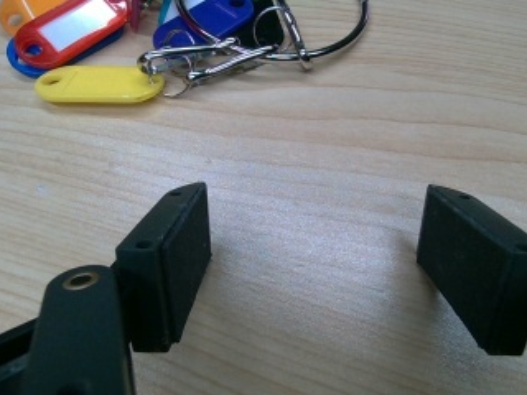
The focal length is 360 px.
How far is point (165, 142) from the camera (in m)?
0.126
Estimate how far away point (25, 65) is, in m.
0.141
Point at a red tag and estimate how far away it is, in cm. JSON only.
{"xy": [74, 25], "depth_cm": 14.3}
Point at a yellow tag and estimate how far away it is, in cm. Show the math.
Position in the image: (74, 84)
Opposite edges: (35, 84), (163, 84)
Size in pixels = 163 - 35 = 128 px
Actual size ≈ 4.8 cm
Depth = focal length × actual size / size in pixels = 360 × 4.8 / 128 = 13.5 cm
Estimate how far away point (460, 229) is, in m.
0.077
